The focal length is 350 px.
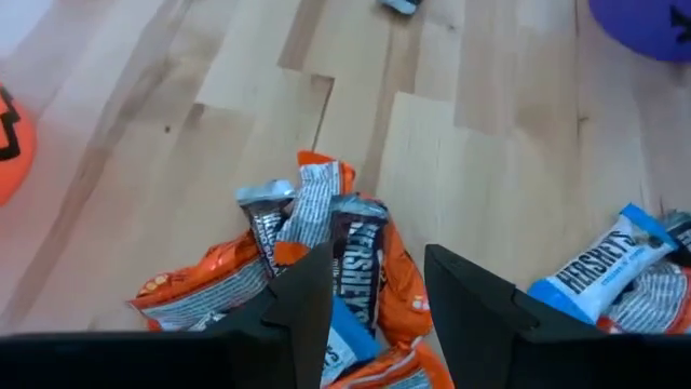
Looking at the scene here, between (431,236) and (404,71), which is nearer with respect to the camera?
(431,236)

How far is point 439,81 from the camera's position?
254 mm

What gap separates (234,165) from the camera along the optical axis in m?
0.217

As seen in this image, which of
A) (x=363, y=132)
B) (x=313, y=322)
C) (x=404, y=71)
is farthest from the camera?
(x=404, y=71)

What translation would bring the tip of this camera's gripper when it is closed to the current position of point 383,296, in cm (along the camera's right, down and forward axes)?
(0.8, 3.1, 6.9)

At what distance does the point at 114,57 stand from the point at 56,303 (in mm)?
166

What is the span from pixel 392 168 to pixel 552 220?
0.104m

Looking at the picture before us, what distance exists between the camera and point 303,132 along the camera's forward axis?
229mm

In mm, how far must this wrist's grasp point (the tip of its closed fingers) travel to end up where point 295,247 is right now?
78

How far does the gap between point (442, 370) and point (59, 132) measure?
263mm

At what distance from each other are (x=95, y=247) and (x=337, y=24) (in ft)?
0.730

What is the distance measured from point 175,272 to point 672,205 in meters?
0.302

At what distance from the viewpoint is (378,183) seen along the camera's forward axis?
0.218 meters

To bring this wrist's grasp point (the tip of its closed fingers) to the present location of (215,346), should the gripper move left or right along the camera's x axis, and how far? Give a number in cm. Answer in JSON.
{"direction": "left", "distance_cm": 2.3}

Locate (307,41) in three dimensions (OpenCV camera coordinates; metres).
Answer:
(-0.031, -0.116, 0.260)

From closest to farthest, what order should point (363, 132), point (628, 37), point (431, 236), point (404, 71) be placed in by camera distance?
point (431, 236)
point (363, 132)
point (404, 71)
point (628, 37)

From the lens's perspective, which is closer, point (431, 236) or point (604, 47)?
point (431, 236)

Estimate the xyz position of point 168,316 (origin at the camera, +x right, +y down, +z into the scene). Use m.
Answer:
(-0.084, 0.055, 0.162)

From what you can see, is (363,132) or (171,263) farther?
(363,132)

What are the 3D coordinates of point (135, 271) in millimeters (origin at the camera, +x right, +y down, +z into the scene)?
(-115, 40, 188)

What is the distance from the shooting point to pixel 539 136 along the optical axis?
0.240m

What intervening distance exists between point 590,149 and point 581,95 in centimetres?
4.7

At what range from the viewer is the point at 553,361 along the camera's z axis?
1.94 inches

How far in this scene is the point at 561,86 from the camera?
0.260m

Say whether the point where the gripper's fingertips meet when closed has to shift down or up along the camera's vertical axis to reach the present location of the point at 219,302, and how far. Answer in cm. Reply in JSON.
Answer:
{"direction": "down", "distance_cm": 3.1}

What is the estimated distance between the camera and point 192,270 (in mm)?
168

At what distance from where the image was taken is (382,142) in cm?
23.0
